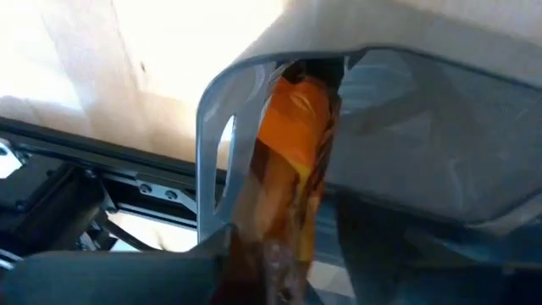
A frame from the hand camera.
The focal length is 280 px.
Find the distance between the spot at pixel (58,69) and the camera. Roughly is fine.
approximately 0.18 m
How far from the camera would you say the spot at pixel (452,227) is? Roughly is fine.
approximately 0.22 m
How much larger is the depth of the spot at pixel (76,177) than that of the spot at pixel (413,85)? Roughly is fine.
approximately 0.06 m
How far back from the lens is the spot at pixel (85,116)? Roughly is fine.
approximately 0.21 m
For the spot at pixel (495,247) and the spot at pixel (474,152), how much farther from the camera is the first? Roughly is fine.
approximately 0.04 m
